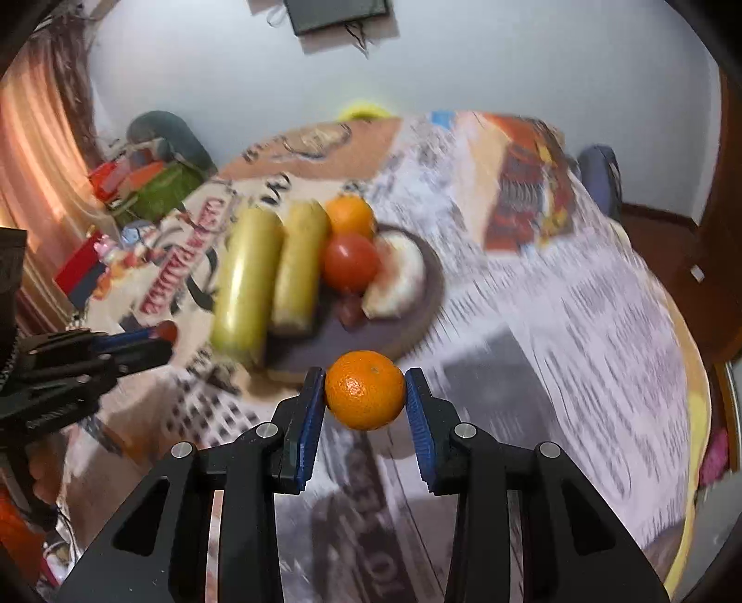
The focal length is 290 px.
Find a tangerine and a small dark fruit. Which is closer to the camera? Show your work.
Tangerine: at (366, 389), depth: about 10.0 cm
Small dark fruit: at (350, 308), depth: about 21.0 cm
Compare the depths: 10.0 < 21.0
Closer: tangerine
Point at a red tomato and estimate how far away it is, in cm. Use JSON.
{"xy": [350, 261], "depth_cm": 21.4}
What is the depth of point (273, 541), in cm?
4.5
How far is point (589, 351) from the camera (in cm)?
15.3
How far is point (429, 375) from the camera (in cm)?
17.8
